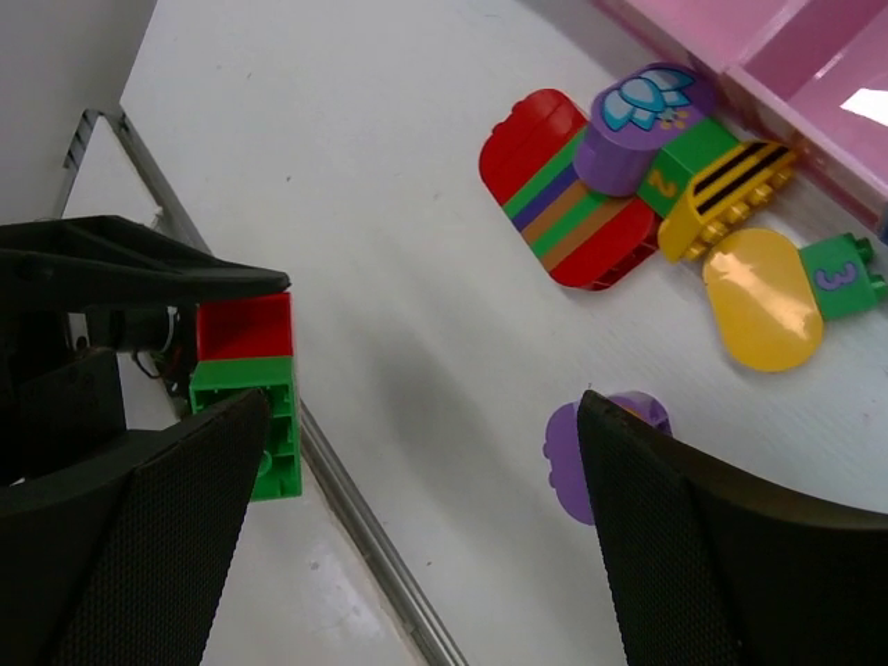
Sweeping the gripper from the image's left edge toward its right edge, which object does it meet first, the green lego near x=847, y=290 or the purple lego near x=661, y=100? the purple lego
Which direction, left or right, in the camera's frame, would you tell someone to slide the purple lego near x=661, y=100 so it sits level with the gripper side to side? left
